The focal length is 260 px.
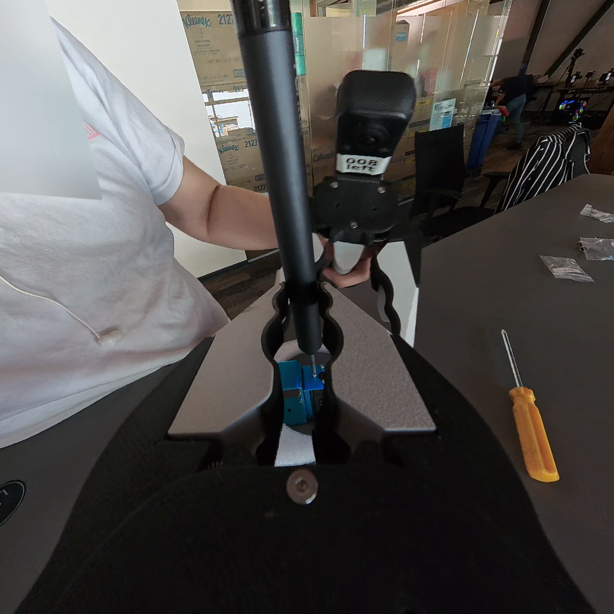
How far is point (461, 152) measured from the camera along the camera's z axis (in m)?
1.946

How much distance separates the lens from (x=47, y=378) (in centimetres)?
21.2

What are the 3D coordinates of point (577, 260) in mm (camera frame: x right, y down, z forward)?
(387, -66, 369)

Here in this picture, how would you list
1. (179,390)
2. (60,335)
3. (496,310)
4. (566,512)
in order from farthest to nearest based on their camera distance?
1. (496,310)
2. (60,335)
3. (566,512)
4. (179,390)

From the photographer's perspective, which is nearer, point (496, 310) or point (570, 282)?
point (496, 310)

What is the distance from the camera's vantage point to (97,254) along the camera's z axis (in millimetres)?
247

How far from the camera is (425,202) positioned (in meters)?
1.880

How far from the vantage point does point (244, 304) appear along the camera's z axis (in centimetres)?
205.6

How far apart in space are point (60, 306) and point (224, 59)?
7.562 feet

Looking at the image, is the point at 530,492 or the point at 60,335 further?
the point at 60,335

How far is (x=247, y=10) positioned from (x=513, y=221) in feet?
1.873

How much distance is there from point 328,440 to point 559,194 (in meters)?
0.717

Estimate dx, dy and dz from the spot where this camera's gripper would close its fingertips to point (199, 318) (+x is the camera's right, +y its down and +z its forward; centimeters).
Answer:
(-13.5, 2.8, 17.2)

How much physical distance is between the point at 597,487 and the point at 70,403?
0.418 m

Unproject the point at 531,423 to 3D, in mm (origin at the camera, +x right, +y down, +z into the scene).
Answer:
(169, 88, 195)

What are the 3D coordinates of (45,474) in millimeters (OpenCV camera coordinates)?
(-213, 136, 210)

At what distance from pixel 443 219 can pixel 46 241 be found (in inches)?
83.77

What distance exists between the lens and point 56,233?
221 millimetres

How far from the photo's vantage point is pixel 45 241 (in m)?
0.215

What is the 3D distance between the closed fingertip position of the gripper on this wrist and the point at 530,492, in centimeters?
20.7

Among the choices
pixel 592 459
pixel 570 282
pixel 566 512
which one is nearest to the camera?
pixel 566 512

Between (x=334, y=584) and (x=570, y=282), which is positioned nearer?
(x=334, y=584)

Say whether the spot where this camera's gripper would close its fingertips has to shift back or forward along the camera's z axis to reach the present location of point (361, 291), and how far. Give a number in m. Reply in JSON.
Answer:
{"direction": "forward", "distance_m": 0.204}

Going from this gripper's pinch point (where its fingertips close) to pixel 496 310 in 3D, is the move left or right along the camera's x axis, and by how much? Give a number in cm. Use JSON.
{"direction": "right", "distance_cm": 22.7}

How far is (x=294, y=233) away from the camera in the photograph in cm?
11.2

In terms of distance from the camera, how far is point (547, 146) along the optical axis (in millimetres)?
1244

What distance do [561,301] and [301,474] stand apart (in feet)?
1.313
